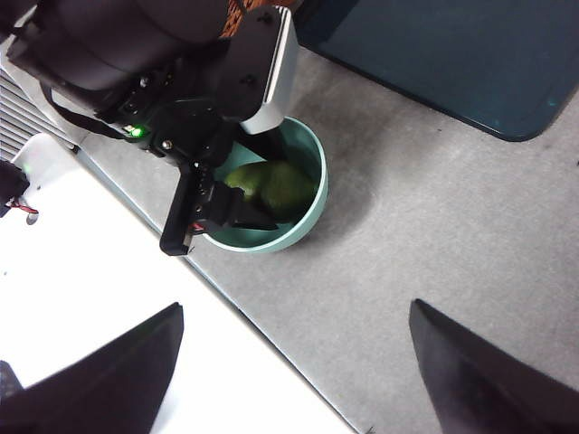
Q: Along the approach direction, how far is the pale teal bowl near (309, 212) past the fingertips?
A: 6.6 in
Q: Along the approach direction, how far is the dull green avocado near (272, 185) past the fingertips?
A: 7.7 in
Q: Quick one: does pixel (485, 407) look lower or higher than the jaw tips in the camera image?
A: Lower
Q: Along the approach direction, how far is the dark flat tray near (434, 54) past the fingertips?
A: 11.3 in
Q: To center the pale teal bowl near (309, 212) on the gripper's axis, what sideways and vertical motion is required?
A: Right by 0.3 in, down by 1.2 in
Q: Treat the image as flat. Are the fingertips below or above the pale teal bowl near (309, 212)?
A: Below
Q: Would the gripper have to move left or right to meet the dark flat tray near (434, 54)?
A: Right
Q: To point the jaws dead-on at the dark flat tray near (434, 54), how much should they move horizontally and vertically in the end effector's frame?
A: Right by 4.8 in, up by 2.9 in
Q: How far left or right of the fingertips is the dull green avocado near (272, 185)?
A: Left by 0.7 in
